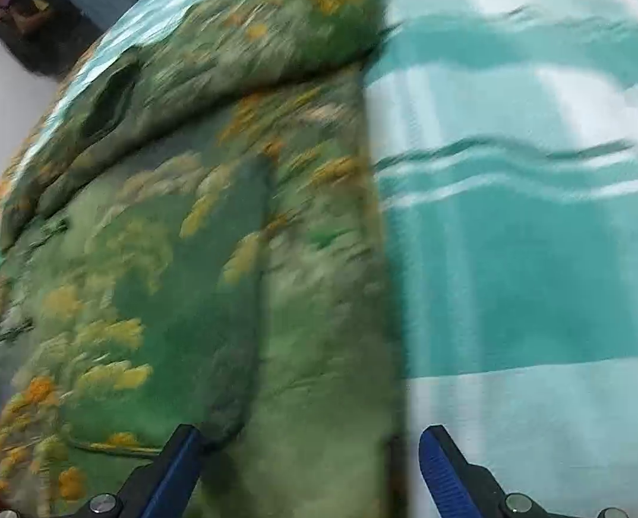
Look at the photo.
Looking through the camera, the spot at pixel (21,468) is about 13.5 centimeters away.
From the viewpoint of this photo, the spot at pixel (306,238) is 13.2 centimeters away.
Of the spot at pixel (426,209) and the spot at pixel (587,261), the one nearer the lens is the spot at pixel (587,261).
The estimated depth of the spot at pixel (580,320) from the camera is 10.4 centimeters.
